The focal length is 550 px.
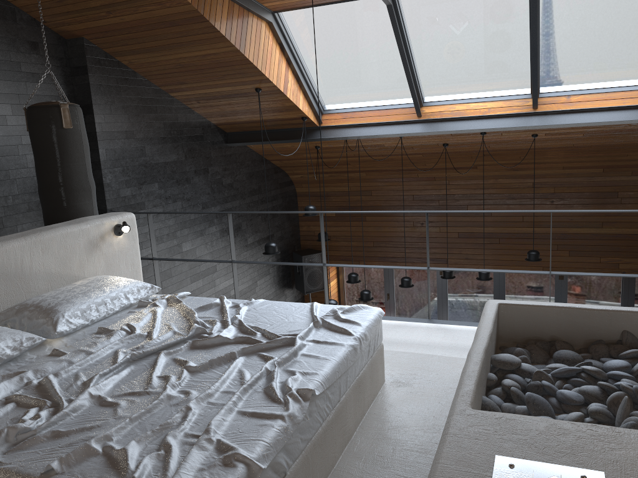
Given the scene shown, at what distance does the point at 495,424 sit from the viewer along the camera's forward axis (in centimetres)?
189

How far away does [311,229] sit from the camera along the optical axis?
994cm

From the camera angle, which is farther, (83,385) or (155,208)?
(155,208)

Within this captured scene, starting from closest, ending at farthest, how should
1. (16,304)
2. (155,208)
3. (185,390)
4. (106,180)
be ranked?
(185,390)
(16,304)
(106,180)
(155,208)

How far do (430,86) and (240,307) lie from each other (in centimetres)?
437

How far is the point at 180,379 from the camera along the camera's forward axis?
88.2 inches

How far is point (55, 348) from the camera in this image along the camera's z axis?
2667mm

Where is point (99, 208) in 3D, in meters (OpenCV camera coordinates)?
(-2.24, -0.30, 5.64)

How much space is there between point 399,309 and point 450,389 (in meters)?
7.25

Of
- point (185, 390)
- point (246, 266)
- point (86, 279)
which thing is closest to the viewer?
point (185, 390)

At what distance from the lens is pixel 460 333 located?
4266 mm

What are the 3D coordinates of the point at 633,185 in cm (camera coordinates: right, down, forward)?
(450, -74, 789)

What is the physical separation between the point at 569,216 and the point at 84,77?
6831mm

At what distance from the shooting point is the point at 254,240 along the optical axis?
8.47 m

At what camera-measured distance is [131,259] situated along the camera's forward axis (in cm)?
401

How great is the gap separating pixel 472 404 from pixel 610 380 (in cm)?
94

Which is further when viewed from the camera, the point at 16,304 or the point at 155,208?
the point at 155,208

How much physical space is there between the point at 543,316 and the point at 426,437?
105 centimetres

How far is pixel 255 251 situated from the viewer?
8503 mm

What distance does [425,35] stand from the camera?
5.87 m

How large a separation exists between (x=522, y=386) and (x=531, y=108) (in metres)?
4.49

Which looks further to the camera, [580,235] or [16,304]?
[580,235]

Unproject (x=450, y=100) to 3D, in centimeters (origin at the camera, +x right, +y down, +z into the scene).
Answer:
(157, -164, 659)
